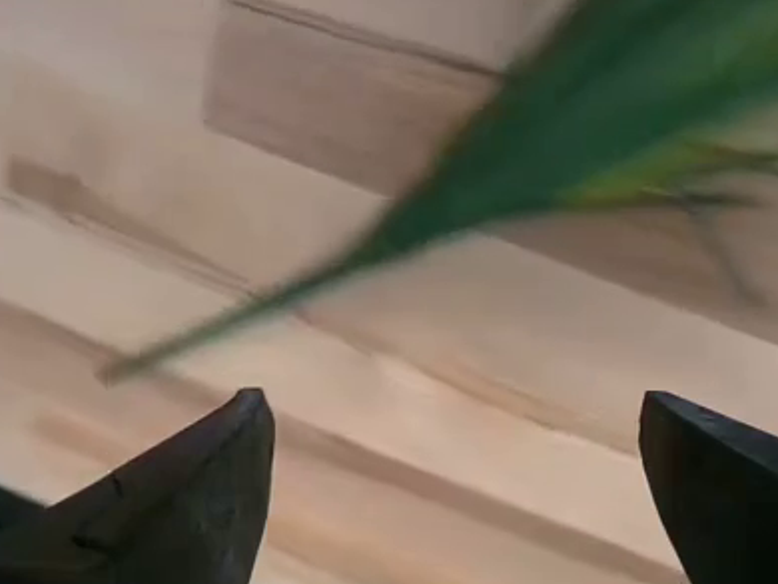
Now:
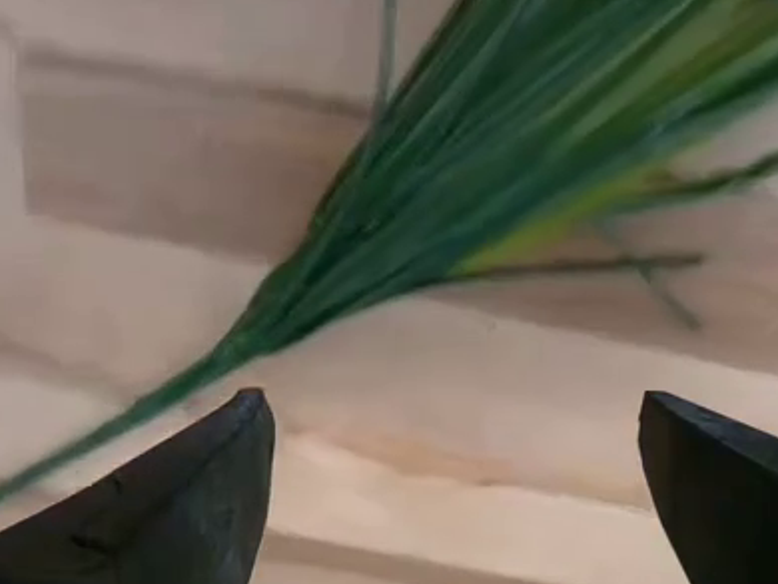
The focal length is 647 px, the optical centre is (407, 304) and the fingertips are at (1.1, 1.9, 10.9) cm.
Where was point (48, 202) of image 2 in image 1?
[222, 121]
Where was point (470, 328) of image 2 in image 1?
[550, 276]
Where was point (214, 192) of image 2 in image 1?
[356, 128]
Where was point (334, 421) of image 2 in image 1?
[419, 344]
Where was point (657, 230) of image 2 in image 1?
[730, 207]
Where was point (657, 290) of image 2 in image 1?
[724, 264]
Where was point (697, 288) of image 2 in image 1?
[759, 267]
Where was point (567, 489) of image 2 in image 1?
[611, 442]
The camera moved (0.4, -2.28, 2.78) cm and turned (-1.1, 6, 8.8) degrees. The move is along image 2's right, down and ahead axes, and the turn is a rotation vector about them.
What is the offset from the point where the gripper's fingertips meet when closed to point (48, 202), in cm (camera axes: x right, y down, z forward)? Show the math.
Same point in image 1: (222, 121)
Lens distortion: small
With the camera's turn undone = (222, 121) rotated by (1.1, -6, -8.8) degrees = (117, 137)
Parallax in x = 117 - 48 = 69 px
Pixels from centre = 117 - 407 = -290 px
Depth = (focal length * move right - pixels from centre * move ahead) / parallax = (647 * 0.4 - (-290) * 2.78) / 69 = (258.8 - (-806.2)) / 69 = 1065 / 69 = 15.4 cm
Right of the camera = (x - centre x) * depth / focal length = (48 - 407) * 15.4 / 647 = -8.5 cm
Down from the camera = (y - centre y) * depth / focal length = (202 - 304) * 15.4 / 647 = -2.4 cm
From the fingertips = (right, down, depth) - fingertips = (-8.5, -2.4, 15.4) - (1.1, 1.9, 10.9) = (-9.6, -4.3, 4.5) cm
Would the fingertips close on that exact spot? no
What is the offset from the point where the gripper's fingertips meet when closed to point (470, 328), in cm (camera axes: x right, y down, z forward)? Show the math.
Same point in image 1: (550, 276)
Lens distortion: small
With the camera's turn undone = (550, 276) rotated by (1.1, -6, -8.8) degrees = (474, 248)
Parallax in y = 248 - 328 = -80 px
Pixels from centre = 248 - 304 = -56 px
Depth = (focal length * move down - pixels from centre * move ahead) / parallax = (647 * (-2.28) - (-56) * 2.78) / (-80) = (-1475.16 - (-155.68)) / (-80) = -1319.48 / (-80) = 16.5 cm
Right of the camera = (x - centre x) * depth / focal length = (470 - 407) * 16.5 / 647 = 1.6 cm
Down from the camera = (y - centre y) * depth / focal length = (328 - 304) * 16.5 / 647 = 0.6 cm
From the fingertips = (right, down, depth) - fingertips = (1.6, 0.6, 16.5) - (1.1, 1.9, 10.9) = (0.5, -1.3, 5.6) cm
Would the fingertips close on that exact spot? no
